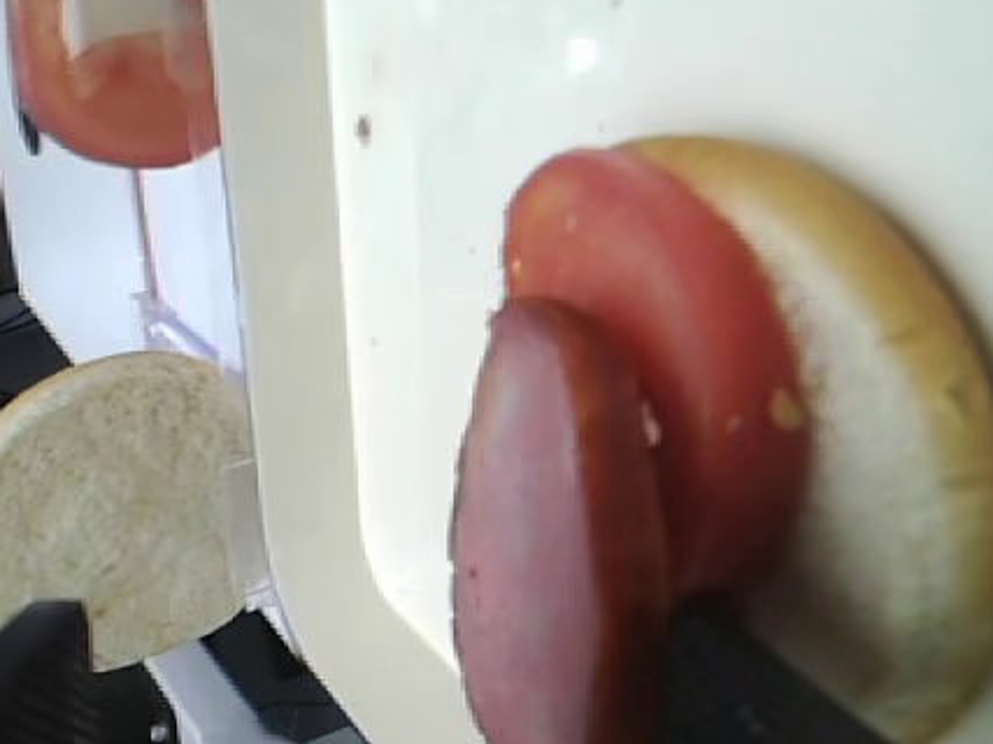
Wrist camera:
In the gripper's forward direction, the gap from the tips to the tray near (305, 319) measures 16 centimeters.
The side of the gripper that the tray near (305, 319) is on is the left.
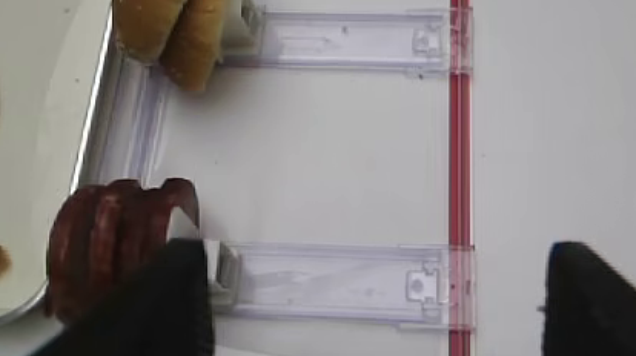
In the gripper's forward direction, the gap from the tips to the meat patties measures 17 centimeters.
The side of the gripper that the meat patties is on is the left.
